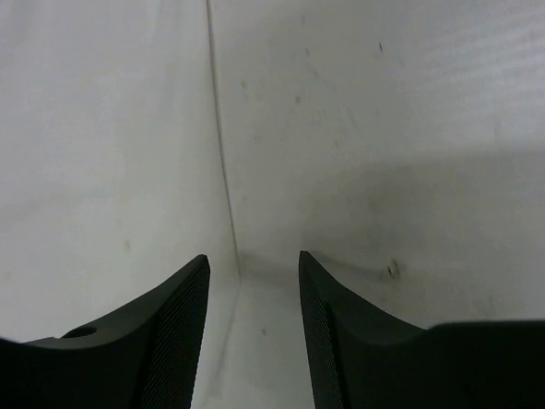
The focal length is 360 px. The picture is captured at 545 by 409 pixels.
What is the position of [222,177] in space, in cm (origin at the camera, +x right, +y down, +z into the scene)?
(-2.3, -1.2, 16.9)

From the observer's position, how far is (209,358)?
0.19 metres

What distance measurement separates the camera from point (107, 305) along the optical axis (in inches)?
9.28

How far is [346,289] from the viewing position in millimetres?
103

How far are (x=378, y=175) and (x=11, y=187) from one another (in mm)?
285

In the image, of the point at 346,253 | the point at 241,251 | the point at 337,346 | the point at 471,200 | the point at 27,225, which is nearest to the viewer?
the point at 337,346

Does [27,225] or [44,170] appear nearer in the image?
[44,170]

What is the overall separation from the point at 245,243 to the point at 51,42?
181 mm

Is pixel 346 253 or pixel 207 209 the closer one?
pixel 346 253

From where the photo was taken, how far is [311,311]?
0.392ft

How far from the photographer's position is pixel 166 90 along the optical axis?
0.588 feet

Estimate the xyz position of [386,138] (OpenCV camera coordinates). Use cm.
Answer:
(4.0, -2.3, 13.0)

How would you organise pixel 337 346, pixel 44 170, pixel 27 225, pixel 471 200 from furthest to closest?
1. pixel 27 225
2. pixel 44 170
3. pixel 471 200
4. pixel 337 346

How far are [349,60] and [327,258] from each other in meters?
0.08

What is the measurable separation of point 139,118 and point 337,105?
0.11 meters

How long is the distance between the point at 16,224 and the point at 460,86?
1.053 ft

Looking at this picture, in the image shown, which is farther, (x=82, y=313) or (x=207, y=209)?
(x=82, y=313)

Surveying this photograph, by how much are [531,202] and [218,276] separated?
13.2cm

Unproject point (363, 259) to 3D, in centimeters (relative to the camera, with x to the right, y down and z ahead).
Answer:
(3.5, 2.1, 14.1)

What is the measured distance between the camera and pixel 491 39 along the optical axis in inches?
4.32

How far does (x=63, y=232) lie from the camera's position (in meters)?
0.25

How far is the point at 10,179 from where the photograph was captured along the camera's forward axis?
0.28m

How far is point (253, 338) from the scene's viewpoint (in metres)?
0.17
